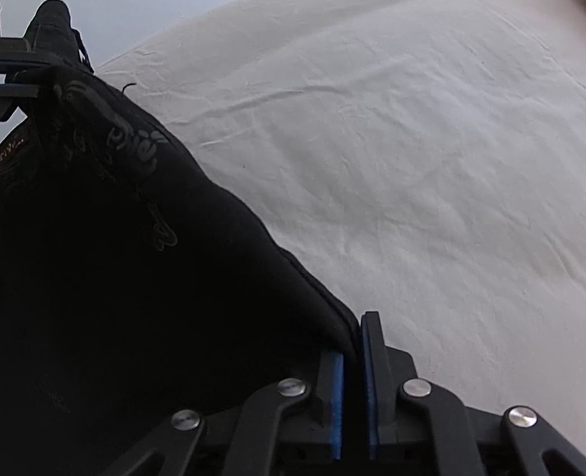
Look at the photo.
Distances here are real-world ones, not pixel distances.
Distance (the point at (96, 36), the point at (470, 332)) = 103 cm
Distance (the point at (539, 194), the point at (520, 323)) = 10 cm
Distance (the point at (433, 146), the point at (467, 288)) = 10 cm
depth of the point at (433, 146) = 21 cm
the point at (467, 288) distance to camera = 18 cm
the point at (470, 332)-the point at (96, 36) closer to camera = The point at (470, 332)
